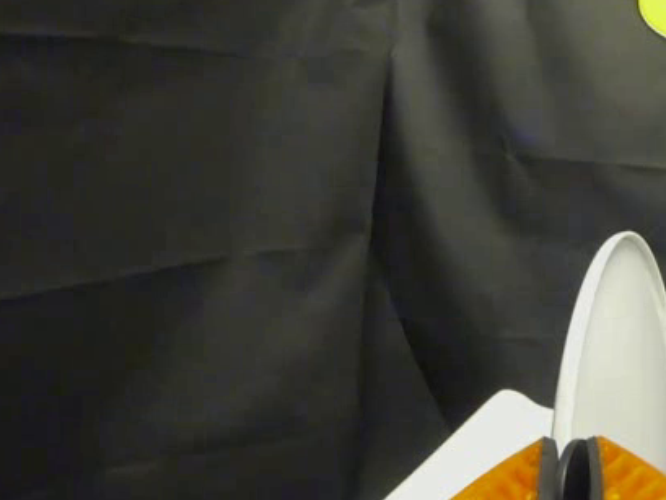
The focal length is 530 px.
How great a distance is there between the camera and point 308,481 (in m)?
0.907

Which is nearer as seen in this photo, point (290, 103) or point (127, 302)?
point (127, 302)

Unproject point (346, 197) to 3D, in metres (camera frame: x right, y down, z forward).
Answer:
(0.022, -0.107, 0.979)

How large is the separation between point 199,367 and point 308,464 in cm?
30.2

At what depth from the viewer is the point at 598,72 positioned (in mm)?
861

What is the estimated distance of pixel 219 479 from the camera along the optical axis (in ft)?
2.600

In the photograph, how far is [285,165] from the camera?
2.909ft

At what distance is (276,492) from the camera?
0.860 m

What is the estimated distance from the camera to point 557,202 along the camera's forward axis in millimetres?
927

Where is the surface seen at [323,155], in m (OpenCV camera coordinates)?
(-0.023, -0.185, 0.936)

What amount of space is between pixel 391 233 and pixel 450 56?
1.398 feet

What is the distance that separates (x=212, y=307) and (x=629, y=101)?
832 mm

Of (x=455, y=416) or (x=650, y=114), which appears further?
(x=455, y=416)

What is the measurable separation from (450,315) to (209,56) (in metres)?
0.713

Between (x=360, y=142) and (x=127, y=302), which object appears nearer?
(x=127, y=302)

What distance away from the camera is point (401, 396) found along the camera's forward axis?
3.587ft

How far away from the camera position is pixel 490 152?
98.3 centimetres

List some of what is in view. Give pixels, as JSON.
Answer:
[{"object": "white toilet lid", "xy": [621, 347]}]
